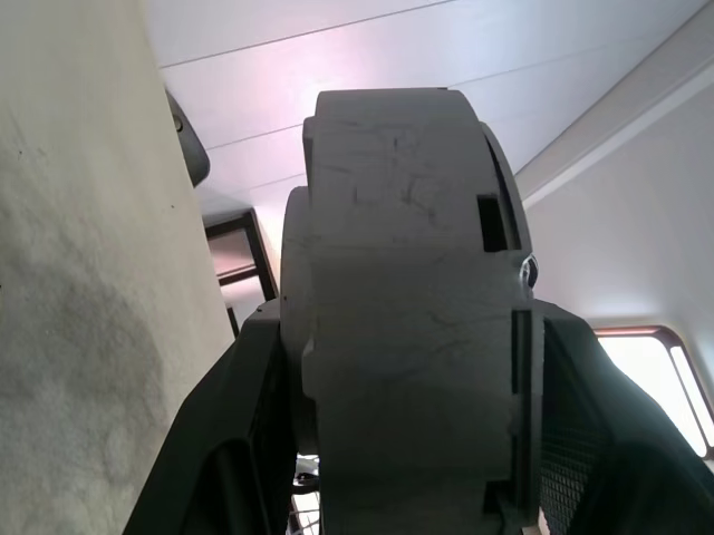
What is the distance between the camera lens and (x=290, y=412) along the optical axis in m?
0.08

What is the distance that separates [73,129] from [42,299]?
0.15 m

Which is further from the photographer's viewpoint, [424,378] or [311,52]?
[311,52]

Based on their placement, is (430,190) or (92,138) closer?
(430,190)

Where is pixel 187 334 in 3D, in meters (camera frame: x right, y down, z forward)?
(-0.165, 0.065, 0.424)

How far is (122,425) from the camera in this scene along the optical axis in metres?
0.24

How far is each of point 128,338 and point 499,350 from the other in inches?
11.26

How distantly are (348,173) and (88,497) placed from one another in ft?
0.68

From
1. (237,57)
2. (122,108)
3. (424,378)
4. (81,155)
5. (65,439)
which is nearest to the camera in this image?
(424,378)

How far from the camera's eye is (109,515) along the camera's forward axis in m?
0.21

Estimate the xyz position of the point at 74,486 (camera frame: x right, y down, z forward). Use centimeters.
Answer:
(-12.5, 9.6, 18.9)

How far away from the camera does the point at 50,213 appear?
0.783 feet

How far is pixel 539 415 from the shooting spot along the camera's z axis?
0.07 m

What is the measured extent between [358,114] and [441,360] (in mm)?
51

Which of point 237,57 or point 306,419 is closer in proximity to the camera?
point 306,419

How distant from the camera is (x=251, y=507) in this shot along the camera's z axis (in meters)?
0.06

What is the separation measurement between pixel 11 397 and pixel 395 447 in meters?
0.18

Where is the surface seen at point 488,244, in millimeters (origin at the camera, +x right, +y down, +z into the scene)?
(22, -4, 72)

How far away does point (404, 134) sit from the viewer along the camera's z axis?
0.08 meters

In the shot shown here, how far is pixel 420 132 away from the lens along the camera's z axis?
0.09m

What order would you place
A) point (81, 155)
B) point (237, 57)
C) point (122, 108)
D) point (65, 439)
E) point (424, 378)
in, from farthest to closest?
point (237, 57) → point (122, 108) → point (81, 155) → point (65, 439) → point (424, 378)

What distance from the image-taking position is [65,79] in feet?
1.03

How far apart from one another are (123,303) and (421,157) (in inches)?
11.03
